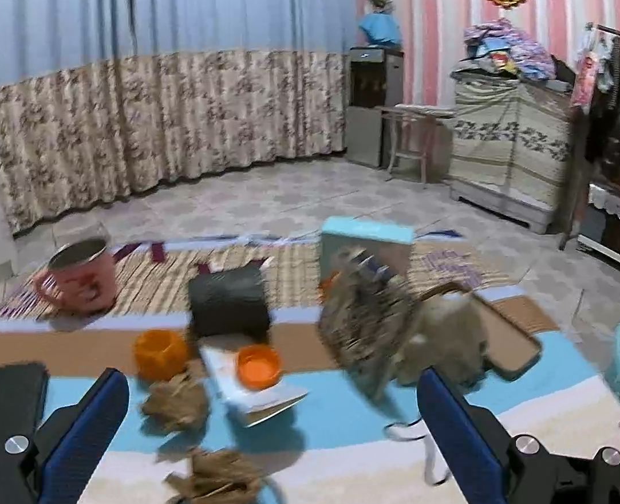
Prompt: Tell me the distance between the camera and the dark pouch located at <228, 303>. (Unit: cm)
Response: ~30 centimetres.

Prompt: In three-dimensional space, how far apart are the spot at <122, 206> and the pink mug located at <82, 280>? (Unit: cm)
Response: ~199 centimetres.

